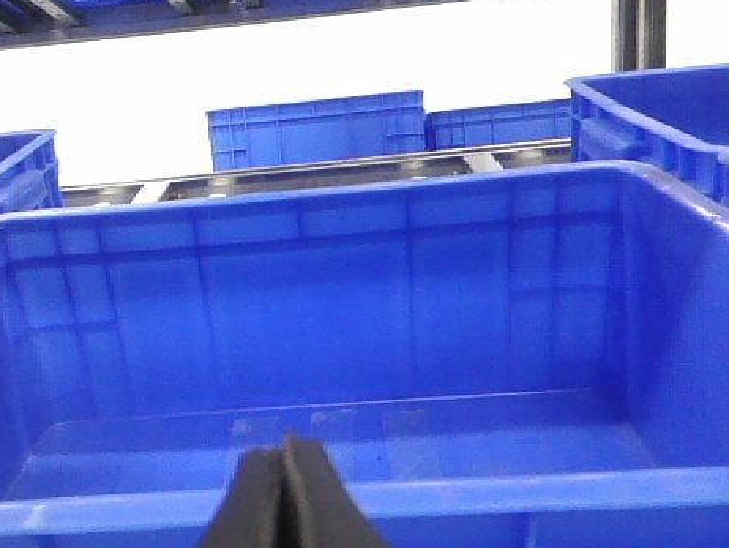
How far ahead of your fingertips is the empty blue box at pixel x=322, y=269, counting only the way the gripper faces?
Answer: Estimated 390 mm.
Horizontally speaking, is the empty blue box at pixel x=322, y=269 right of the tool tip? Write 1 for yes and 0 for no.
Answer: 1
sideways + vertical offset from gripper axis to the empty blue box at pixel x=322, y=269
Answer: The gripper should go 30 mm right and 97 mm down.
